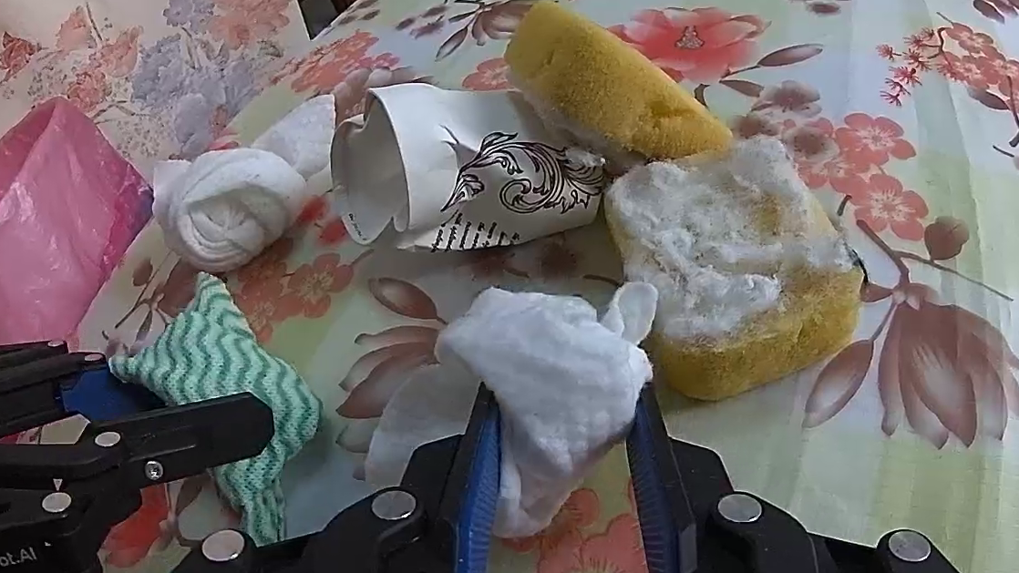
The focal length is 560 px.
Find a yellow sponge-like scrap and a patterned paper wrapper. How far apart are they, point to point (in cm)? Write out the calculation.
Yellow sponge-like scrap: at (576, 71), depth: about 14.0 cm
Patterned paper wrapper: at (459, 169), depth: about 15.3 cm
Difference across the image: about 4.0 cm
Depth difference = 15.3 - 14.0 = 1.3 cm
Total distance = sqrt(difference across the image^2 + depth difference^2) = sqrt(4.0^2 + 1.3^2) = 4.2 cm
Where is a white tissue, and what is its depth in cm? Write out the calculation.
Pixel: (566, 375)
Edge pixels: (444, 332), (600, 456)
Span in pixels = sqrt((600 - 444)^2 + (456 - 332)^2) = 199 px
Actual span: about 4.1 cm
Depth = focal length * actual span / span in pixels = 560 * 4.1 / 199 = 11.5 cm
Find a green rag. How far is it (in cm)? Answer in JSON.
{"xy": [206, 354], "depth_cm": 13.8}
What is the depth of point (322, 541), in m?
0.067
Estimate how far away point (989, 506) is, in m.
0.101
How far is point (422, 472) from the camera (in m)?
0.089
